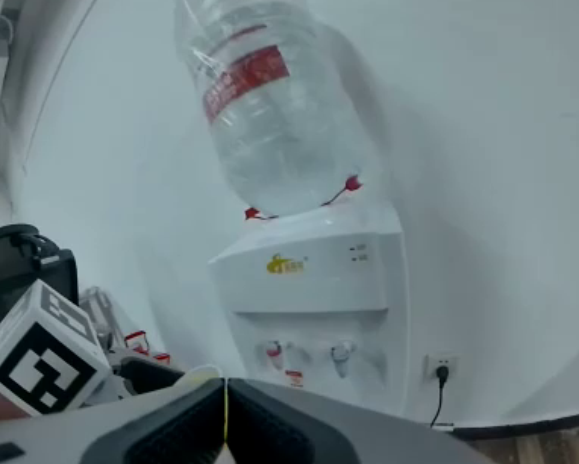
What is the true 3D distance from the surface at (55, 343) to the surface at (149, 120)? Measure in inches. 30.6in.
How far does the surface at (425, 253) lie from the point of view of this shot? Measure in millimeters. 487mm.
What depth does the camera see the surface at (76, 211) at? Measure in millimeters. 968mm.
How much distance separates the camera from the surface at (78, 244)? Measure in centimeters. 106.6cm.
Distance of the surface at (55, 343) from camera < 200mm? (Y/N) Y.
